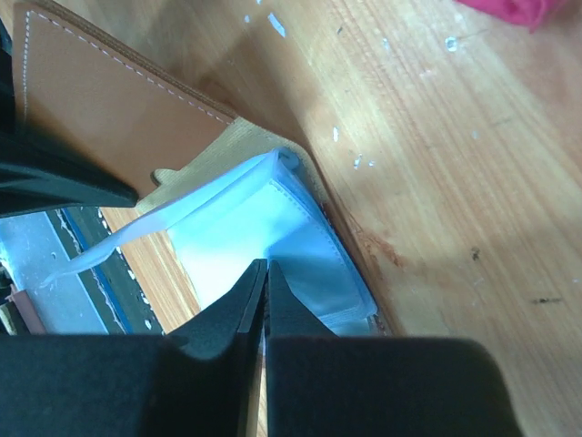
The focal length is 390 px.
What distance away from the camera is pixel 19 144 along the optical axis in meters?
0.141

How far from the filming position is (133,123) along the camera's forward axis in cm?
13.7

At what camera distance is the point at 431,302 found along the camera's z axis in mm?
117

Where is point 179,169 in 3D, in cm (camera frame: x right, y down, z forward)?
(-4.5, -2.0, 15.8)

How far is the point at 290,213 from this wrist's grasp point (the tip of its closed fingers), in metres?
0.025

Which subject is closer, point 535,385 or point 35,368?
point 35,368

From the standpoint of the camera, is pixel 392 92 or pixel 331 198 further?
pixel 331 198

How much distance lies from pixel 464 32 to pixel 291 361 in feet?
0.278

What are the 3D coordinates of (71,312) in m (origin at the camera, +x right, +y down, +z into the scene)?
(-0.253, 0.108, 0.441)

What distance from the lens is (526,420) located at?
0.361ft

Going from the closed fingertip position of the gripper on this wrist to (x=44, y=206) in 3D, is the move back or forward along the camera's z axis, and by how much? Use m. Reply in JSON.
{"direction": "forward", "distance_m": 0.023}

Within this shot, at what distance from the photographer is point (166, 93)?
125mm

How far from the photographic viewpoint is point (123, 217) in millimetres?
250

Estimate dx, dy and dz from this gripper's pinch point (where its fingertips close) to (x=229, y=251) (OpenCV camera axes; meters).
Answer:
(-0.017, -0.004, 0.023)

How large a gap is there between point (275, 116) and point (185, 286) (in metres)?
0.131

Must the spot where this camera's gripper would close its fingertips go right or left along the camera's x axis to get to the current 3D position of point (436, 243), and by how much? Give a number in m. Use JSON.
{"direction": "right", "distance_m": 0.050}

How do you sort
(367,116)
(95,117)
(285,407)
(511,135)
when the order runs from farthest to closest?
(95,117), (367,116), (511,135), (285,407)

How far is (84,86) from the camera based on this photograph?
0.407 feet

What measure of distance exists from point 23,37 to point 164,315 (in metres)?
0.193

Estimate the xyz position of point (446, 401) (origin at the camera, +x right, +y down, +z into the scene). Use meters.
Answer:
(0.012, 0.014, 0.030)

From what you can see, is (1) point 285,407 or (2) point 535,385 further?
(2) point 535,385

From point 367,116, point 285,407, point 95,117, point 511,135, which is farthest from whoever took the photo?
point 95,117

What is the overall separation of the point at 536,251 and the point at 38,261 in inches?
20.82

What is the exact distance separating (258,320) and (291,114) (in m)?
0.067

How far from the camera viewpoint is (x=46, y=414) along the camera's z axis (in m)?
0.029

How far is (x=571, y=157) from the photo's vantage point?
82 millimetres
